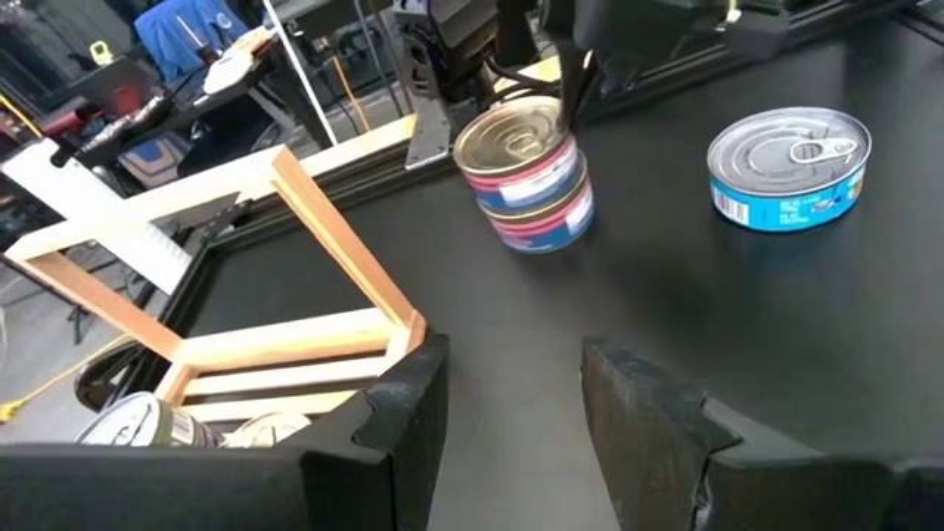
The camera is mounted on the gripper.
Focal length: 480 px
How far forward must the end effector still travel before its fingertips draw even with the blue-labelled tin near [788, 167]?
~19.2 cm
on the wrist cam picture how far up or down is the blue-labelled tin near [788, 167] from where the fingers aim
up: 1.7 cm
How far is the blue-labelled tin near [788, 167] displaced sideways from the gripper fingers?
right: 17.6 cm
